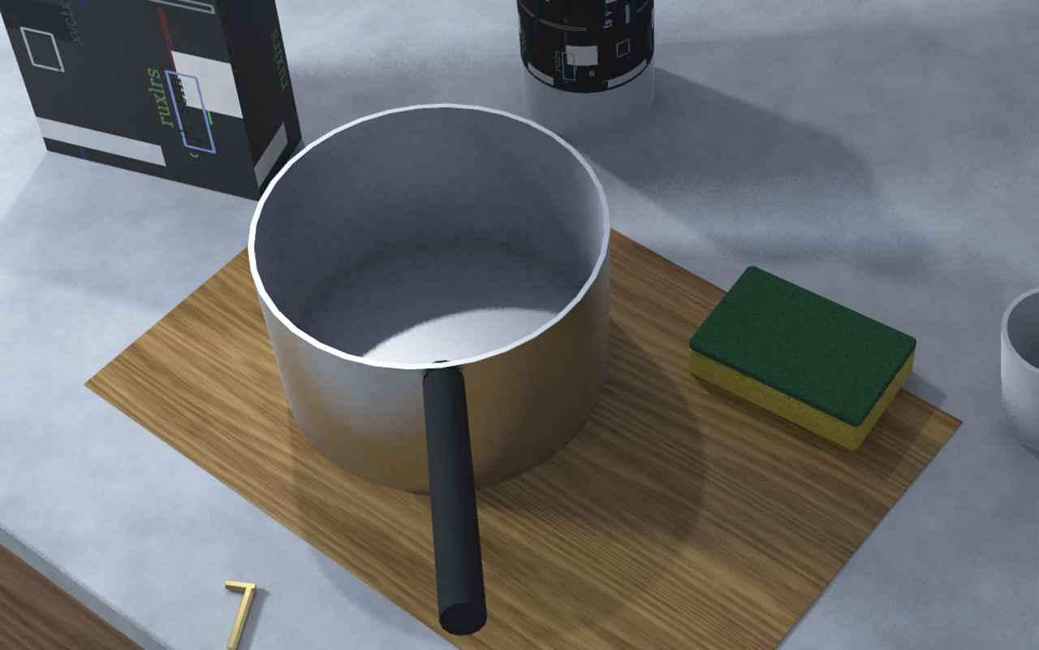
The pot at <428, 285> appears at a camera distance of 1178 millimetres.
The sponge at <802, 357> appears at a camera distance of 1094 millimetres.
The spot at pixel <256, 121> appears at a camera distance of 1203 millimetres.
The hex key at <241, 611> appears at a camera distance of 1033 millimetres.
